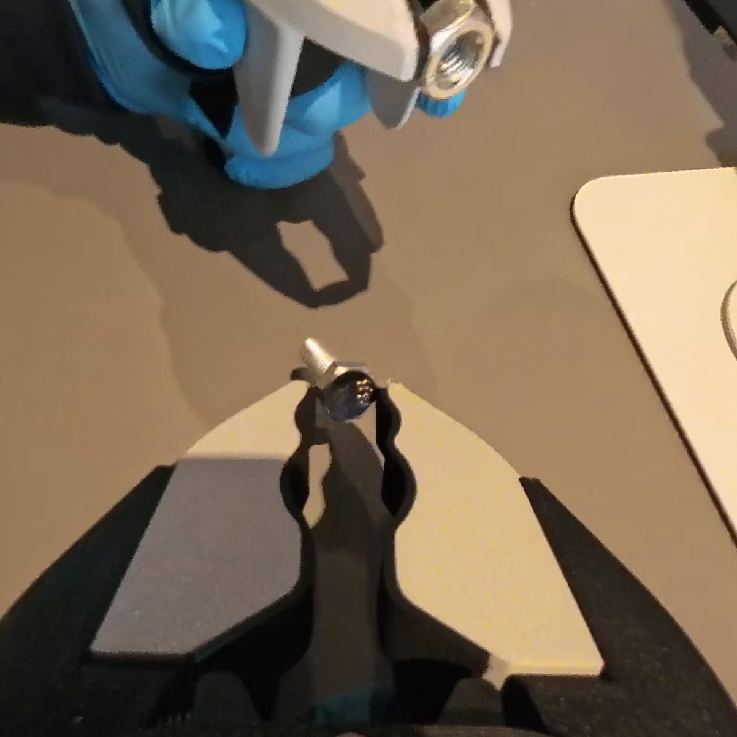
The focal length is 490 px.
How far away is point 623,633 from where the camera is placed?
0.218ft

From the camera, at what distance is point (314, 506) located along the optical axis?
0.568 ft

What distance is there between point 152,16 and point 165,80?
7.1 cm

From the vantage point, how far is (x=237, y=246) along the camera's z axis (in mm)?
226

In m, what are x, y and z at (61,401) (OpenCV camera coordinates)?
(-0.115, 0.013, 0.177)

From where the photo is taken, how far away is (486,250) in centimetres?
24.8

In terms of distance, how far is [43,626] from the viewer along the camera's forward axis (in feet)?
0.197

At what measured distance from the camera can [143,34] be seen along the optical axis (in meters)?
0.142

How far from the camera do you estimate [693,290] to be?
0.250 m

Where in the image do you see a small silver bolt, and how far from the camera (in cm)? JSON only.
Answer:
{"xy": [330, 379], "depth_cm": 14.7}

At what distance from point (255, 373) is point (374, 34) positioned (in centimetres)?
12.3

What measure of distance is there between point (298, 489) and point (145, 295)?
0.142 meters

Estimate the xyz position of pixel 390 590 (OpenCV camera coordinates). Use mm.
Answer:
(3, 33, 70)

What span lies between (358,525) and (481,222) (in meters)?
0.164

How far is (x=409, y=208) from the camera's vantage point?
25.4 cm
